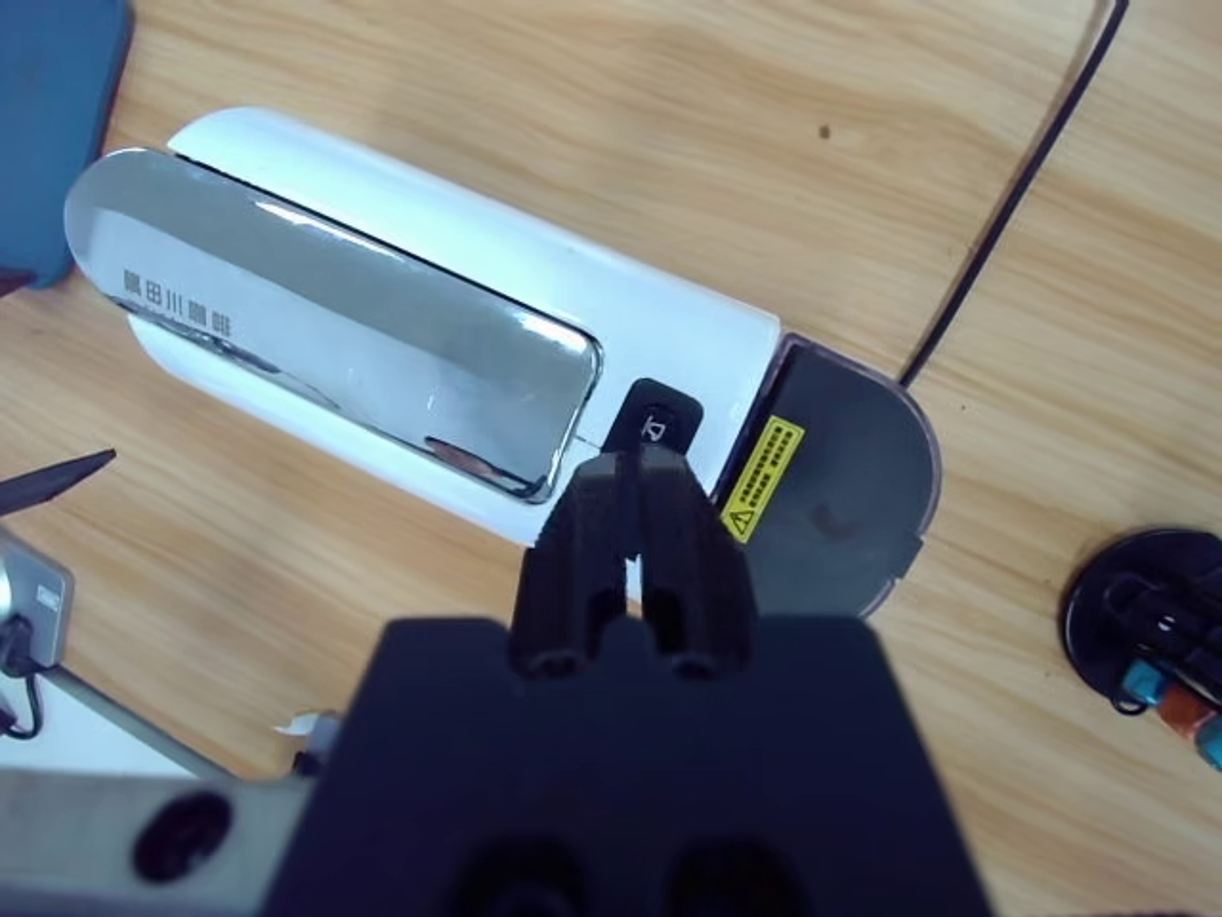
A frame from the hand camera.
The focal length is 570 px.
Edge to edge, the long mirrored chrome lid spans 49 mm.
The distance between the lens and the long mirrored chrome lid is 156 mm.
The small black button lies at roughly 145 mm from the camera.
